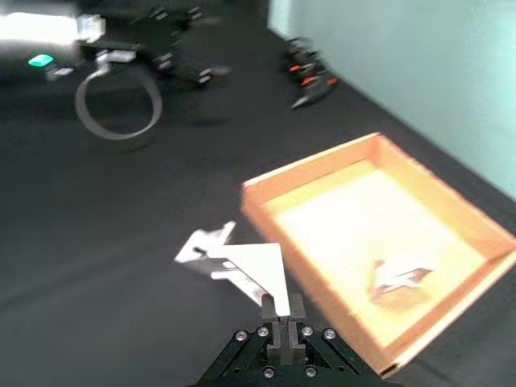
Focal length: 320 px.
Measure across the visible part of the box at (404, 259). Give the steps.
Real size: about 20.1 cm
Endpoints: (311, 156), (456, 318)
Apparent size = sqrt((456 - 311)^2 + (318 - 156)^2) = 217 px
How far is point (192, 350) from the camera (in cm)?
24.2
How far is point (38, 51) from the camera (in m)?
0.292
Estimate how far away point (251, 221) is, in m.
0.332
